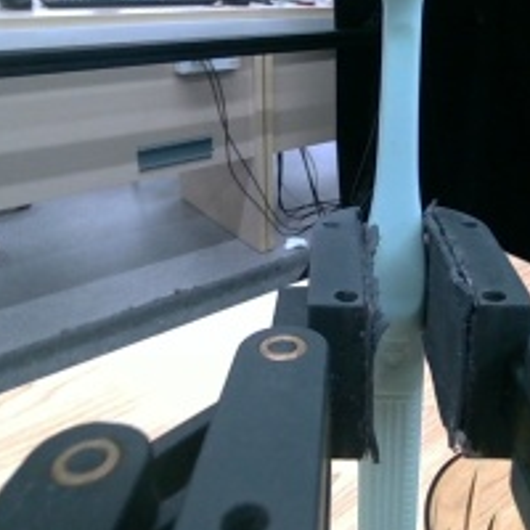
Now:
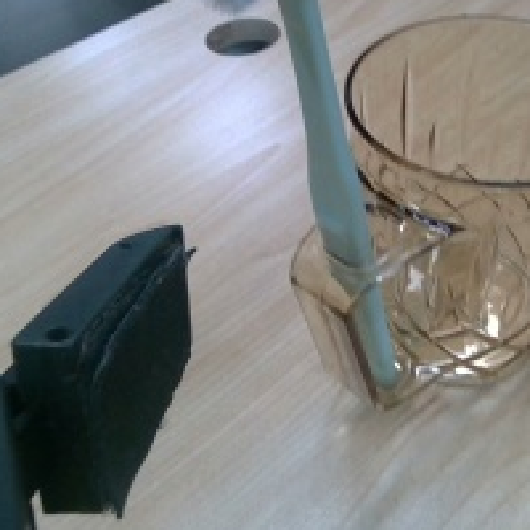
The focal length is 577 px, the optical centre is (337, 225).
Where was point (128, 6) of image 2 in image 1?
[197, 235]
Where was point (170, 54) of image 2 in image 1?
hidden
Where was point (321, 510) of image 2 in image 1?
out of view
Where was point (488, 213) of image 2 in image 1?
out of view
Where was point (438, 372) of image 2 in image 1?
out of view
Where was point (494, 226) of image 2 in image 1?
out of view
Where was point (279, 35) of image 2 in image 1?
hidden
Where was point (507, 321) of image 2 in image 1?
out of view
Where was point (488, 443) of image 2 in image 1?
out of view
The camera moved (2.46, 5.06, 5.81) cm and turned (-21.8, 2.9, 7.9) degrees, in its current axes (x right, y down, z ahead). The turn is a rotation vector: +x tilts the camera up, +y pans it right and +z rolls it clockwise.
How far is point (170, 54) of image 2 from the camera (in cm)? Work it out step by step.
In image 1: hidden, so can't triangulate
Depth ≈ 37.0 cm
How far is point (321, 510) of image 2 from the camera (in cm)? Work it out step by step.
In image 1: out of view, so can't triangulate
Depth ≈ 17.8 cm
